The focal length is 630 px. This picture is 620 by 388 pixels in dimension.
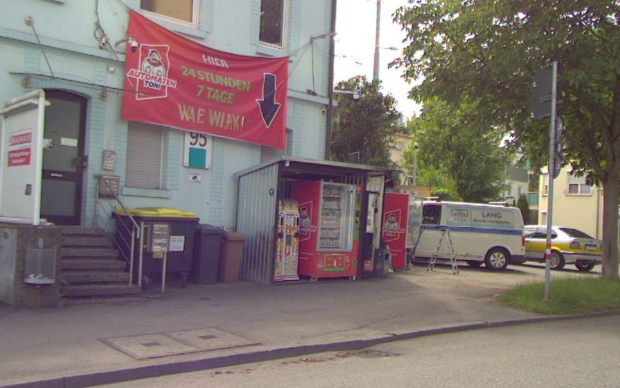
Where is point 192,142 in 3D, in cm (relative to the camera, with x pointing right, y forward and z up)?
(-231, 1228, 96)

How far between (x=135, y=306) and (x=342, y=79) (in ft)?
51.5

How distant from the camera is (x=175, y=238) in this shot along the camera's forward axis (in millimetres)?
10707

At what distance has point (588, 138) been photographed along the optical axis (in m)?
16.9

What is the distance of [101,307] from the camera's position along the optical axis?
8.23m

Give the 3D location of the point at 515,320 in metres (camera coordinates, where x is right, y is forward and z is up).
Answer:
(3.15, 10.48, -1.90)

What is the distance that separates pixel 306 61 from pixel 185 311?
7.64 m

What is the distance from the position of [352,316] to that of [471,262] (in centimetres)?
1298

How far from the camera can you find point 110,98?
11.0 meters

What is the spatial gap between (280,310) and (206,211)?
13.1 feet

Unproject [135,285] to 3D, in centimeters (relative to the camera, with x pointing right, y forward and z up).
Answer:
(-280, 987, -142)

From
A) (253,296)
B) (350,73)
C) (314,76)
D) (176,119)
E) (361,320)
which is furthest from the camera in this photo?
(350,73)

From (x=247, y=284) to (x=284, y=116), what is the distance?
4.23m

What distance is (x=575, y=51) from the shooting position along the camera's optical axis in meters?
13.9

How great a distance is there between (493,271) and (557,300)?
6672 millimetres

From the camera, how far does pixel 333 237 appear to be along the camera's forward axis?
13.8m

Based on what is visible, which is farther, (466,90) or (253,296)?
(466,90)

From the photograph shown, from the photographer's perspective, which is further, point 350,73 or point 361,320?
point 350,73

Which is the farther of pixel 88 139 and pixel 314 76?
pixel 314 76

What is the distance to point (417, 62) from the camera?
52.6 feet

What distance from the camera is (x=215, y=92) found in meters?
12.5

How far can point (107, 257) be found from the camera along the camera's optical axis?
999 cm

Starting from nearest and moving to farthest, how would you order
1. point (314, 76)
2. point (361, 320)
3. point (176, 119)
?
point (361, 320) → point (176, 119) → point (314, 76)
